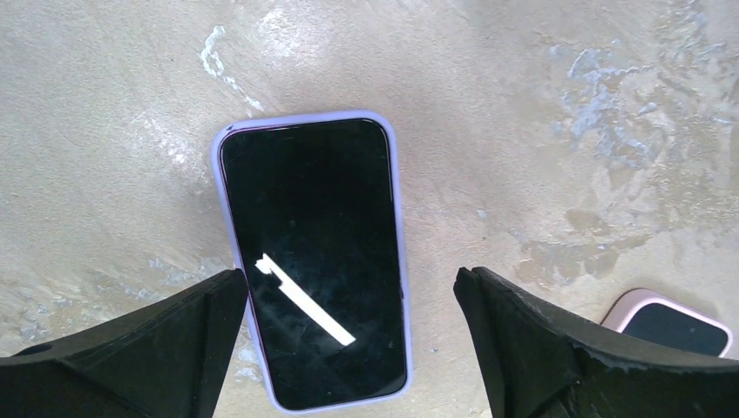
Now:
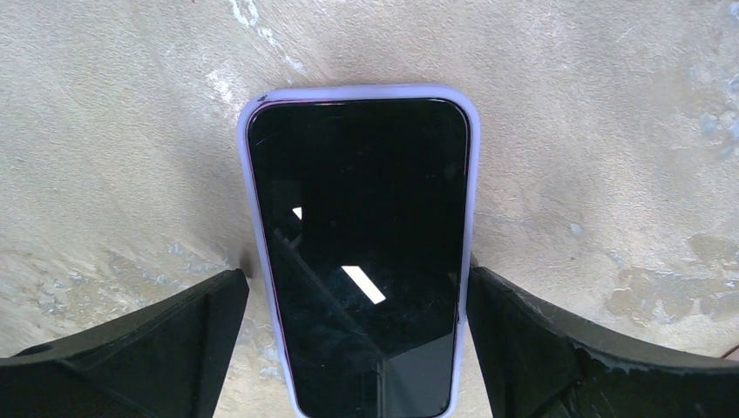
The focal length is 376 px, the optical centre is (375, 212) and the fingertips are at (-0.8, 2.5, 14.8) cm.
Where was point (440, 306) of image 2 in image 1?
[386, 285]
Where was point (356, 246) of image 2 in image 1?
[312, 241]
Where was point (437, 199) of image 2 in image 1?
[372, 197]
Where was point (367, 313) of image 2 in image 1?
[327, 298]
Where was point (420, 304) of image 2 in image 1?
[369, 285]
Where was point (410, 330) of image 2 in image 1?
[365, 310]
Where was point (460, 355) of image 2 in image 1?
[409, 334]
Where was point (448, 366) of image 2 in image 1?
[400, 344]
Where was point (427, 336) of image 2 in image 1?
[379, 314]
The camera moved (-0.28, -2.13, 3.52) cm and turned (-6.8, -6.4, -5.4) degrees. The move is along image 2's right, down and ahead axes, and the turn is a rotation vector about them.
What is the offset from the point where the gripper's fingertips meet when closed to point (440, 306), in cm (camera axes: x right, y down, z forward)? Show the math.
Match in image 1: (386, 285)
Lens distortion: small
Corrected for the turn = (386, 285) rotated by (6.8, 6.4, 5.4) degrees = (423, 243)
Parallax in y = 243 − 306 = -63 px
Pixels from centre = 243 − 212 = 31 px
Depth = (focal length × move down − pixels from centre × move ahead) / parallax = (376 × (-2.13) − 31 × 3.52) / (-63) = (-800.88 − 109.12) / (-63) = -910 / (-63) = 14.4 cm
Right of the camera = (x − centre x) × depth / focal length = (440 − 375) × 14.4 / 376 = 2.5 cm
Down from the camera = (y − centre y) × depth / focal length = (306 − 212) × 14.4 / 376 = 3.6 cm
From the fingertips = (right, down, depth) − fingertips = (2.5, 3.6, 14.4) − (-0.8, 2.5, 14.8) = (3.3, 1.1, -0.4) cm
Would the fingertips close on that exact spot? maybe
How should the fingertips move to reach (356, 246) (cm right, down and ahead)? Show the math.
Match in image 1: (312, 241)
Lens distortion: small
Corrected for the turn = (312, 241) rotated by (6.8, 6.4, 5.4) degrees = (354, 192)
Parallax in y = 192 − 246 = -54 px
Pixels from centre = 192 − 212 = -20 px
Depth = (focal length × move down − pixels from centre × move ahead) / parallax = (376 × (-2.13) − (-20) × 3.52) / (-54) = (-800.88 − (-70.4)) / (-54) = -730.48 / (-54) = 13.5 cm
Right of the camera = (x − centre x) × depth / focal length = (356 − 375) × 13.5 / 376 = -0.7 cm
Down from the camera = (y − centre y) × depth / focal length = (246 − 212) × 13.5 / 376 = 1.2 cm
From the fingertips = (right, down, depth) − fingertips = (-0.7, 1.2, 13.5) − (-0.8, 2.5, 14.8) = (0.1, -1.3, -1.3) cm
Would the fingertips close on that exact spot? no
